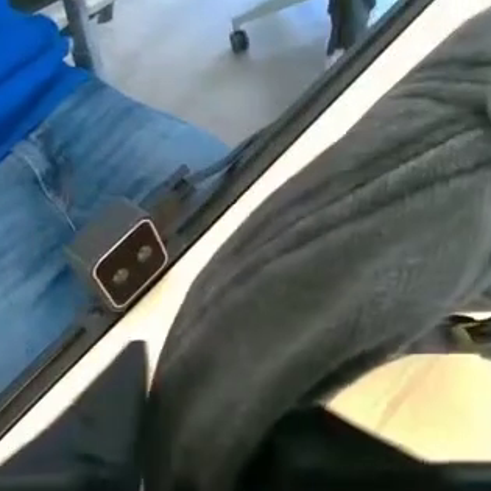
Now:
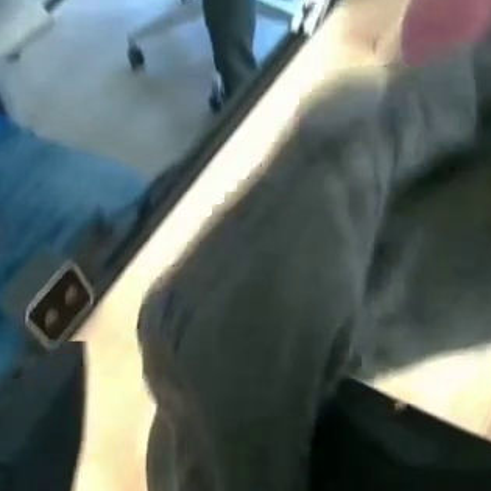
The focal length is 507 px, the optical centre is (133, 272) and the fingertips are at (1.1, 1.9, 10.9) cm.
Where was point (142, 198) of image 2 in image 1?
[229, 159]
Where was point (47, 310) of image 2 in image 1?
[116, 271]
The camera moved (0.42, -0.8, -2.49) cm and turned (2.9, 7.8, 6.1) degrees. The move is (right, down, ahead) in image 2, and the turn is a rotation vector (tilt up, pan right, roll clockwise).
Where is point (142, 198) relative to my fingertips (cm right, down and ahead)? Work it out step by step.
Same point in image 1: (229, 159)
Lens distortion: small
Without the rotation = (229, 159) rotated by (-2.9, -7.8, -6.1) degrees = (148, 181)
Parallax in y = 181 - 198 = -17 px
Pixels from centre = 181 - 272 = -91 px
Depth = (focal length * move down - pixels from centre * move ahead) / parallax = (507 * (-0.8) - (-91) * (-2.49)) / (-17) = (-405.6 - 226.59) / (-17) = -632.19 / (-17) = 37.2 cm
Right of the camera = (x - centre x) * depth / focal length = (142 - 133) * 37.2 / 507 = 0.7 cm
Down from the camera = (y - centre y) * depth / focal length = (198 - 272) * 37.2 / 507 = -5.4 cm
Offset = (right, down, depth) - fingertips = (0.7, -5.4, 37.2) - (1.1, 1.9, 10.9) = (-0.4, -7.3, 26.3) cm
Between the fingers? no
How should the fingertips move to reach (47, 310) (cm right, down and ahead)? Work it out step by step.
Same point in image 1: (116, 271)
Lens distortion: small
Without the rotation = (116, 271) rotated by (-2.9, -7.8, -6.1) degrees = (48, 302)
Parallax in y = 302 - 310 = -8 px, too small to triangulate
Depth: about 29.0 cm
Right of the camera = (x - centre x) * depth / focal length = (47 - 133) * 29.0 / 507 = -4.9 cm
Down from the camera = (y - centre y) * depth / focal length = (310 - 272) * 29.0 / 507 = 2.2 cm
Offset = (right, down, depth) - fingertips = (-4.9, 2.2, 29.0) - (1.1, 1.9, 10.9) = (-6.0, 0.3, 18.1) cm
Between the fingers? no
